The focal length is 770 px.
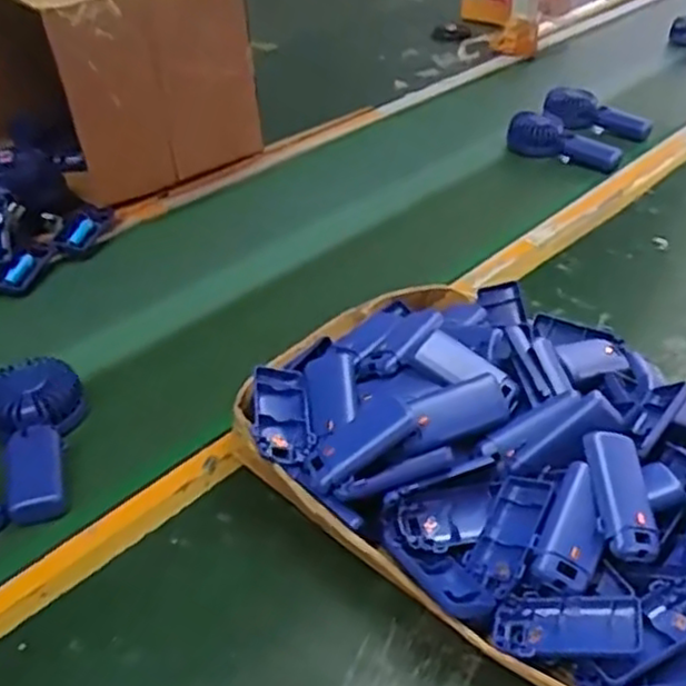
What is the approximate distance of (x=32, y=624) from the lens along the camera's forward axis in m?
0.551

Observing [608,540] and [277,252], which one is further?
[277,252]

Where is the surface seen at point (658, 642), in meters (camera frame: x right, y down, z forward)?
(0.204, 0.193, 0.480)

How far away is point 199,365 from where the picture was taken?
0.773 metres

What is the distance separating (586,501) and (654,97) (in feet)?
3.868

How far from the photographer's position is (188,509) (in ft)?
2.095

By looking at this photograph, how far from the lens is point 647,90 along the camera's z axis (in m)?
1.502

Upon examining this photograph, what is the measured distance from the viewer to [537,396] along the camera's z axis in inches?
24.60

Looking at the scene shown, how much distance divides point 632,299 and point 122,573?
62.6cm

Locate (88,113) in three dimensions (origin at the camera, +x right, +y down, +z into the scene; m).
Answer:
(-0.321, -0.288, 1.012)

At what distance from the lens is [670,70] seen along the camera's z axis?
1.567 m

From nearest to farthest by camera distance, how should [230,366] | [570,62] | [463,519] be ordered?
[463,519] → [230,366] → [570,62]

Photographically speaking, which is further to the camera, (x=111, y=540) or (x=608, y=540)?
(x=111, y=540)

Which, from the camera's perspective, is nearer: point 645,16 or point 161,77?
point 161,77

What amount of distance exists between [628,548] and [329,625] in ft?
0.716

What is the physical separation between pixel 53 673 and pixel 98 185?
2.304 ft

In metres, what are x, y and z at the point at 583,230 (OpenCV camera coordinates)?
(0.312, -0.145, 1.000)

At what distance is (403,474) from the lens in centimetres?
57.0

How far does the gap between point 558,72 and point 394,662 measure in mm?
1343

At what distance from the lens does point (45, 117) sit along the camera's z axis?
1.195 meters

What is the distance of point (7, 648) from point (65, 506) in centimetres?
12.7

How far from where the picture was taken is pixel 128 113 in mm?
1052

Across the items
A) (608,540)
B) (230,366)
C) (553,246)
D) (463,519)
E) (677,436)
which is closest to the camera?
(608,540)
